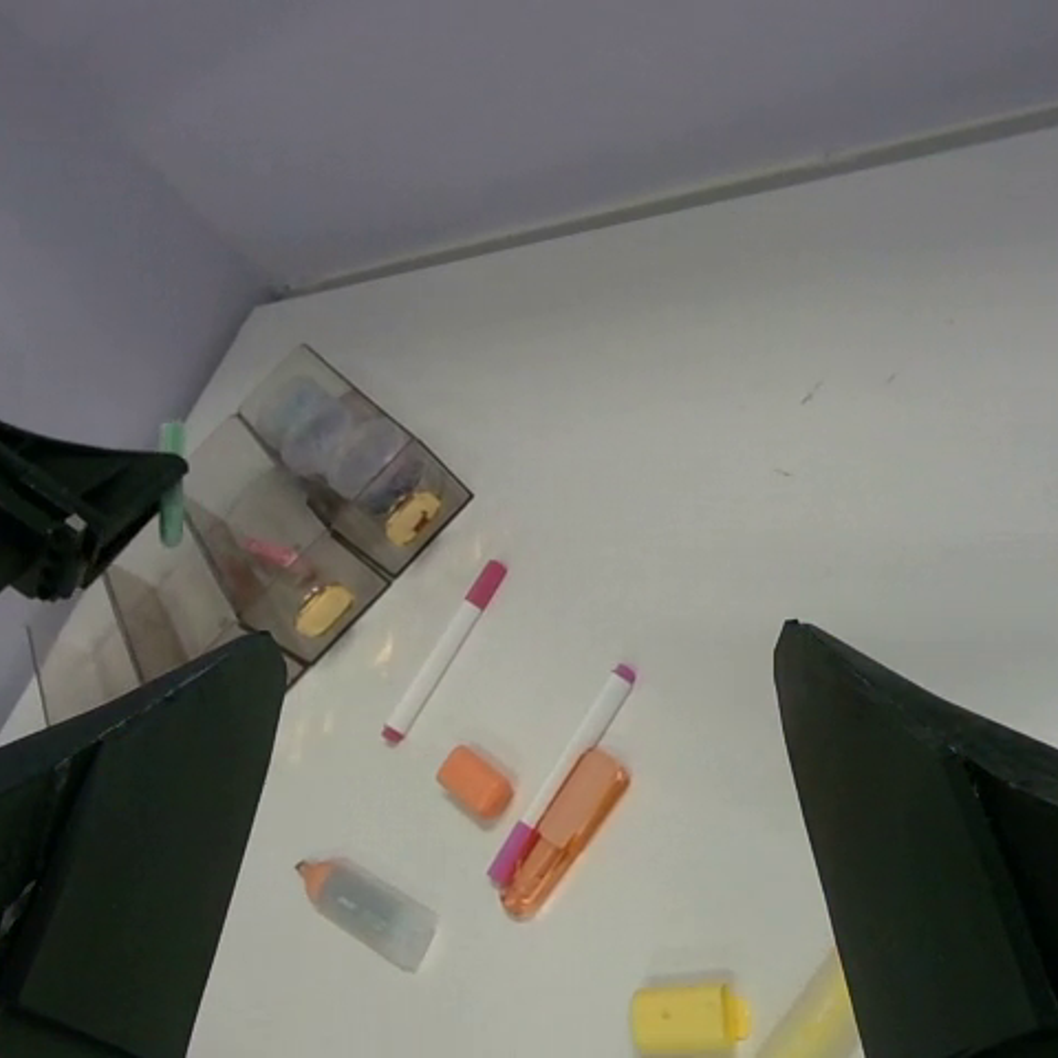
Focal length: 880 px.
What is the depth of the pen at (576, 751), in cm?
42.4
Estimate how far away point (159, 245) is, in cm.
87.1
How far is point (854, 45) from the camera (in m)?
0.546
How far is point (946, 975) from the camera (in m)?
0.085
